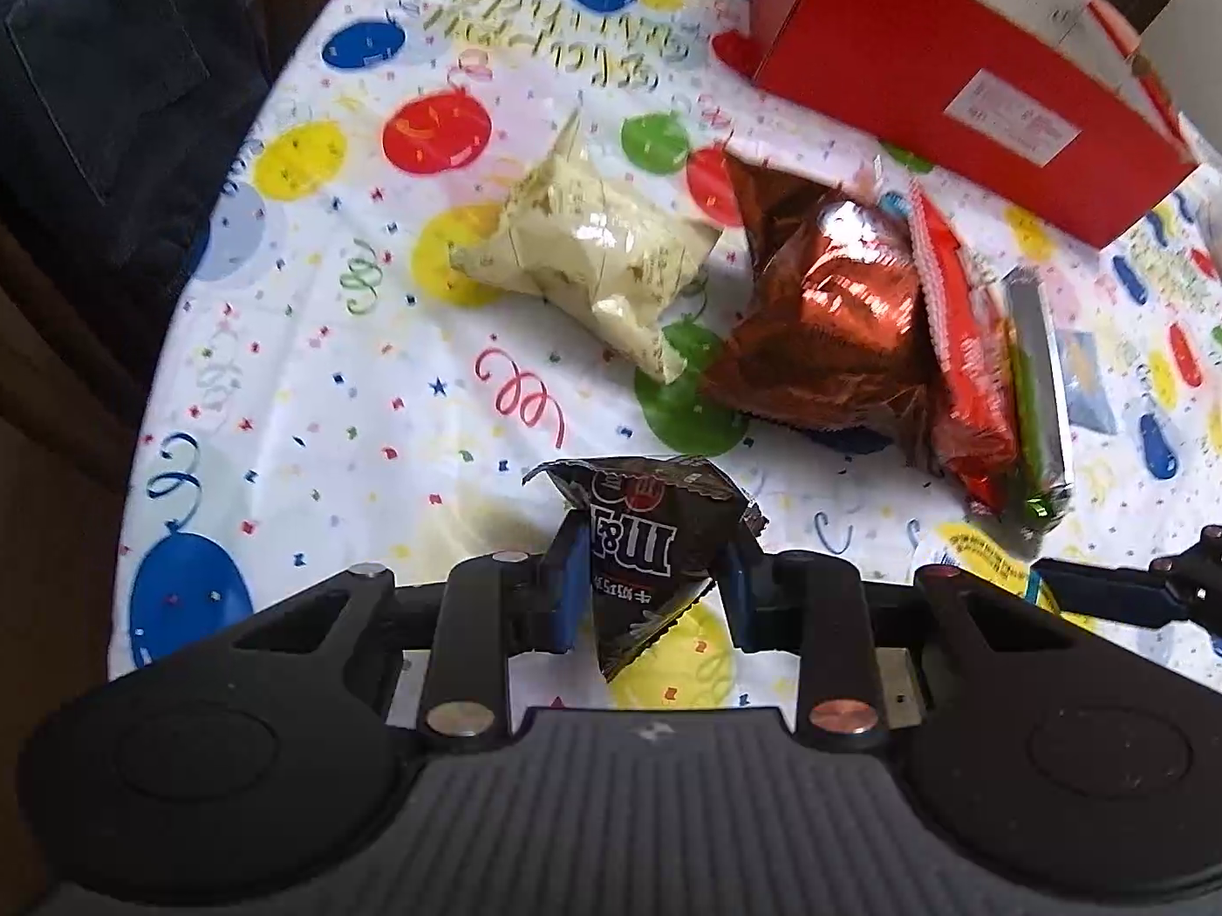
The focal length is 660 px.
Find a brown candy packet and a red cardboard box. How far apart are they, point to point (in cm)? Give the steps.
Brown candy packet: at (832, 342), depth ≈ 18.3 cm
Red cardboard box: at (900, 19), depth ≈ 26.7 cm
Difference in the image plane ≈ 17.5 cm
Depth difference = 26.7 - 18.3 = 8.4 cm
Total distance = sqrt(difference in the image plane^2 + depth difference^2) = sqrt(17.5^2 + 8.4^2) = 19.4 cm
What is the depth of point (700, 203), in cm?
26.9
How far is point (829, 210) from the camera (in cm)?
19.3
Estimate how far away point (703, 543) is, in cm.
13.5
